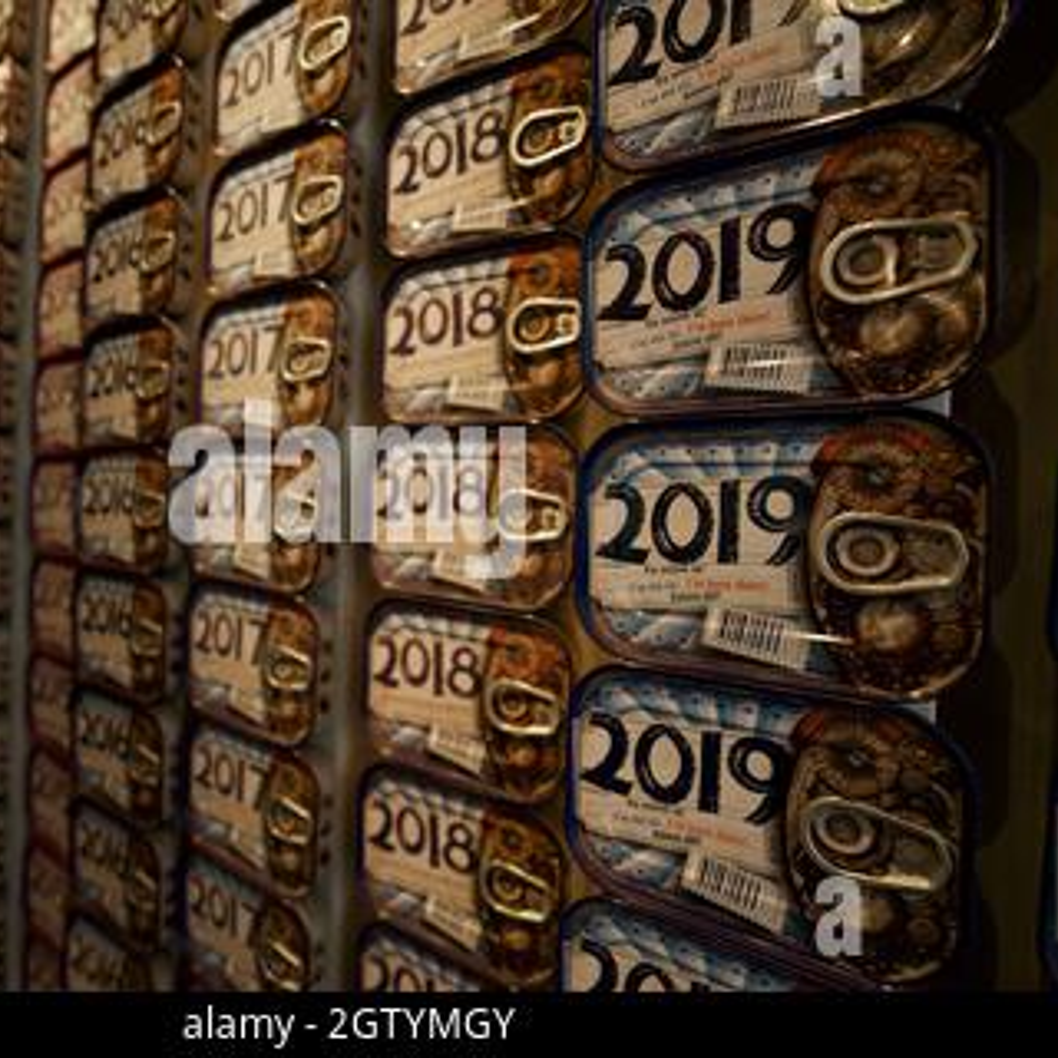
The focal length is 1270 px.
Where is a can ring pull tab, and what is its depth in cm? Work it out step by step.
Pixel: (867, 834)
Opposite edges: (801, 818), (950, 871)
Size in the image = √((950 − 801)² + (871 − 818)²) = 158 px
Real size ≈ 4.0 cm
Depth = focal length × real size ÷ size in the image = 1270 × 4.0 ÷ 158 = 32.2 cm
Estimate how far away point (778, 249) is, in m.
0.328
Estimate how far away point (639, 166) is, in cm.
35.5
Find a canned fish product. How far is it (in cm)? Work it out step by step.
Pixel: (791, 550)
Opposite edges: (583, 540), (983, 563)
Size in the image = √((983 − 583)² + (563 − 540)²) = 401 px
Real size ≈ 10.3 cm
Depth = focal length × real size ÷ size in the image = 1270 × 10.3 ÷ 401 = 32.6 cm
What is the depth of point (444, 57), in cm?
41.2
